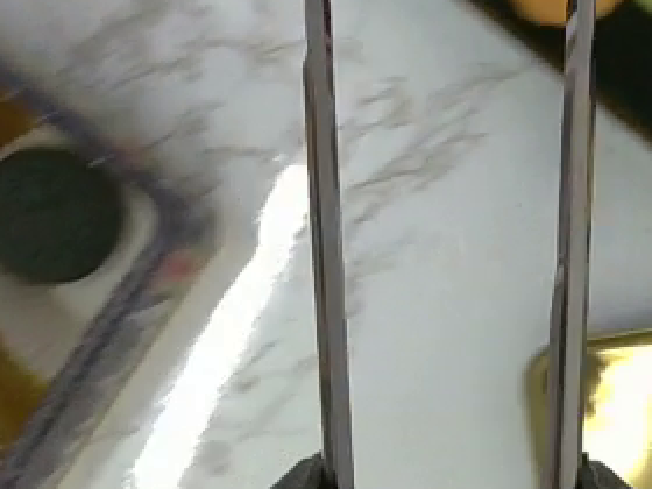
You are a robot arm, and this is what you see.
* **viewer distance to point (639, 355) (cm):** 30.3
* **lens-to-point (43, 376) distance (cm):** 31.5
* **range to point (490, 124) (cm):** 32.0
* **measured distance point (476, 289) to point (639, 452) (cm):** 8.2
